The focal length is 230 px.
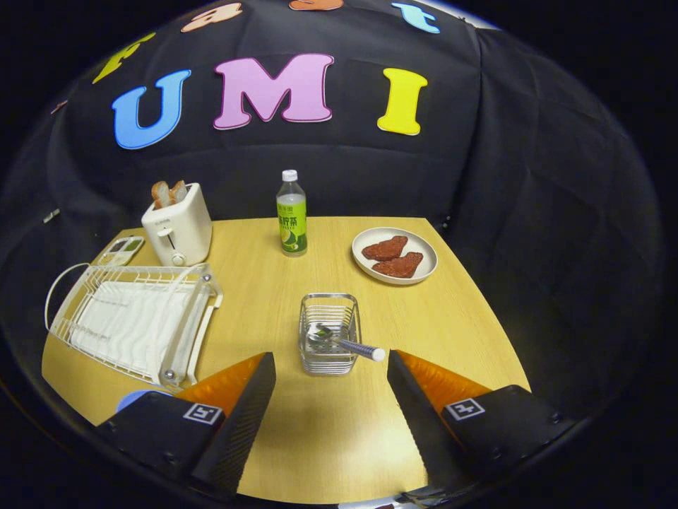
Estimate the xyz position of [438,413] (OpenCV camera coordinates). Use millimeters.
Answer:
(41, 73, 65)

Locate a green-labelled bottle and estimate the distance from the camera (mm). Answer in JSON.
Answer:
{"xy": [292, 214], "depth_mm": 440}

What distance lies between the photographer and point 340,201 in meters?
0.767

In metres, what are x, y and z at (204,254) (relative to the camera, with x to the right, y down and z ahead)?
(-0.308, -0.004, 0.469)

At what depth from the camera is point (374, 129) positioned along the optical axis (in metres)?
0.622

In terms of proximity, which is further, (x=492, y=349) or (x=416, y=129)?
(x=416, y=129)

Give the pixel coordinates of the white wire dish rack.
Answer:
(136,318)

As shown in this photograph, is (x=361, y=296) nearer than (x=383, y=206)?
Yes

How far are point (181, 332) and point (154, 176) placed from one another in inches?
25.53

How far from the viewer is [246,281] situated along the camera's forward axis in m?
0.439

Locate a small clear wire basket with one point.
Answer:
[329, 311]

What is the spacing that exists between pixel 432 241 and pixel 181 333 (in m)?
0.602

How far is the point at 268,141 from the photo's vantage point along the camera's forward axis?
22.96 inches

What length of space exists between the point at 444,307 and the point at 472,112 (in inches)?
32.68

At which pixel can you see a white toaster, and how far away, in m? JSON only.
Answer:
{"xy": [177, 225], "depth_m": 0.381}

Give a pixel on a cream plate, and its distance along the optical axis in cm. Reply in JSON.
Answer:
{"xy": [395, 255], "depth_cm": 50.6}

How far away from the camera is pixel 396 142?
66.1 cm

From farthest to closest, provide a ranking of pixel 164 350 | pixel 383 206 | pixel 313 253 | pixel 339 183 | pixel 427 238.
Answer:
pixel 383 206 → pixel 339 183 → pixel 427 238 → pixel 313 253 → pixel 164 350

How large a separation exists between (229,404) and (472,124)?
102.8 centimetres

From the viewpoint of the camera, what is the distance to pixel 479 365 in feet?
0.929

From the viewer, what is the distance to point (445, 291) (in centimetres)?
43.1

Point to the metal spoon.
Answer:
(344, 343)

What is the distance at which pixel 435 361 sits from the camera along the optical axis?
300 millimetres
